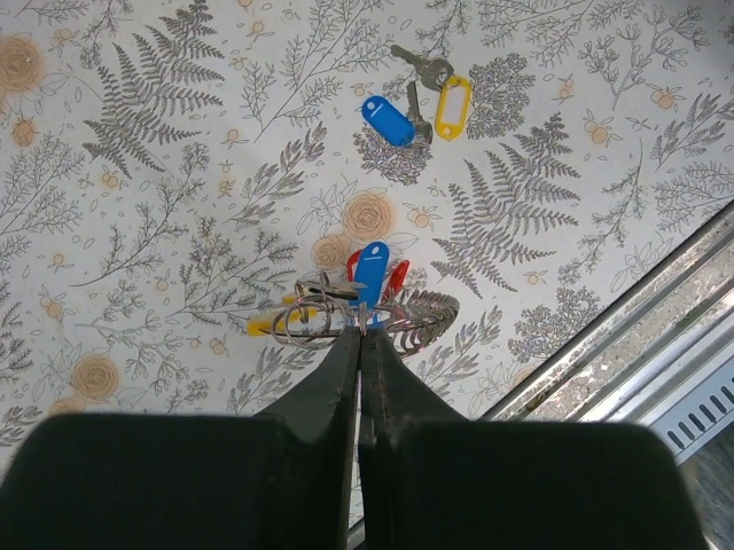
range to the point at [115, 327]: 363 millimeters
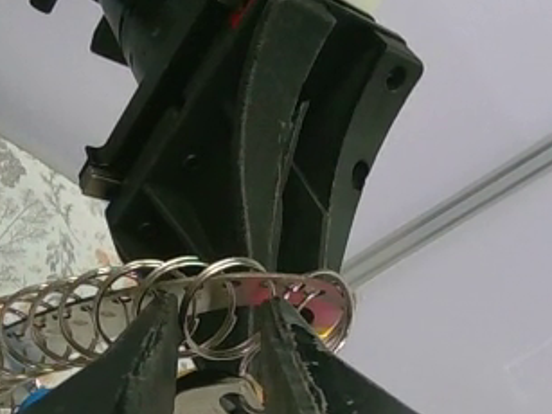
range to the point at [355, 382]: 96 millimeters
